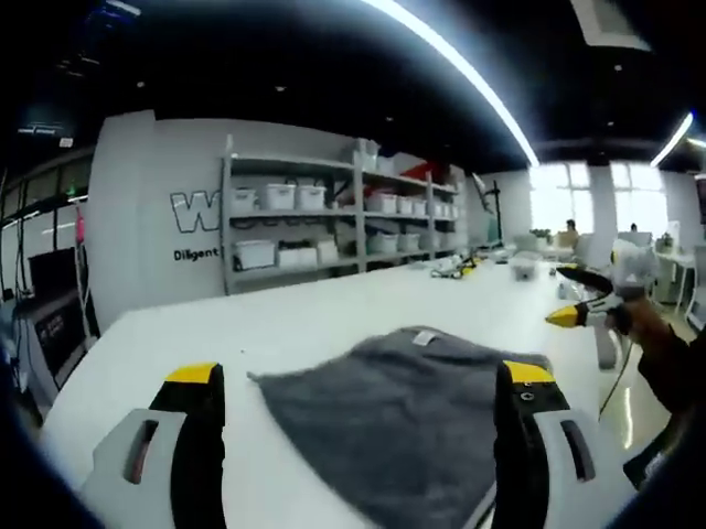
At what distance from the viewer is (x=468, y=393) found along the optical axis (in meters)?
0.254

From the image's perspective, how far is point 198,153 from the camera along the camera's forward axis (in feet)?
6.588

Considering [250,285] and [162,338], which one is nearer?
[162,338]

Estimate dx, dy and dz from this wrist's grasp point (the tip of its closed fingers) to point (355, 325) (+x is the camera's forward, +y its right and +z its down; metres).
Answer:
(0.455, -0.001, 0.108)

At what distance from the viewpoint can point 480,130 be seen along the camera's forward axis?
11.092 feet

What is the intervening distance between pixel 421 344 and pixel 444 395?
16.8cm

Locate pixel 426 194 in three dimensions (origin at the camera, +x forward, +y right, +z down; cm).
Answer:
(433.9, 136.4, -136.2)

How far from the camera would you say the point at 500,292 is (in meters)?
0.755

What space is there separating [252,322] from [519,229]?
232.63 inches

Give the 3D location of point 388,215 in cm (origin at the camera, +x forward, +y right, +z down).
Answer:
(327.4, 45.0, -68.6)

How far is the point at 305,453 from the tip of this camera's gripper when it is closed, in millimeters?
164

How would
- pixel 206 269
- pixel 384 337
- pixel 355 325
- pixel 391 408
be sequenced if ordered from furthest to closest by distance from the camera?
pixel 206 269, pixel 355 325, pixel 384 337, pixel 391 408

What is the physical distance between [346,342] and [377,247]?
10.120 feet

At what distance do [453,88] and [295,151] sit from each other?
237.4cm

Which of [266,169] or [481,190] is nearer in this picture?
[481,190]

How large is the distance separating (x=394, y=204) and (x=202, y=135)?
285.5cm

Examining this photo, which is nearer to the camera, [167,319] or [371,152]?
[167,319]

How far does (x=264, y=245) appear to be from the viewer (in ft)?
7.617

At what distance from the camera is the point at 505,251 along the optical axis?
149.9cm

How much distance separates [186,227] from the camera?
2042mm

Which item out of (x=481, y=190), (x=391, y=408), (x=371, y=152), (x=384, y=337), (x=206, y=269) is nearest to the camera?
(x=391, y=408)

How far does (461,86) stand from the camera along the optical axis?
2220 millimetres

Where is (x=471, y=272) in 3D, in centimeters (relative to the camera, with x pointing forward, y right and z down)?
(119.7, 63.9, 5.2)

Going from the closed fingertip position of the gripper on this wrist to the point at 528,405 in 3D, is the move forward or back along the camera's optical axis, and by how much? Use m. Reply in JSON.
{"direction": "back", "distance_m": 0.067}

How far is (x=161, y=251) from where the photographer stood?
1.865 meters

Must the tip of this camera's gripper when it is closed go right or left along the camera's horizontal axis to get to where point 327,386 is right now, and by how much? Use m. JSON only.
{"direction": "left", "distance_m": 0.040}

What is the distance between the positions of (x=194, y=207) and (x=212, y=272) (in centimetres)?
76.7
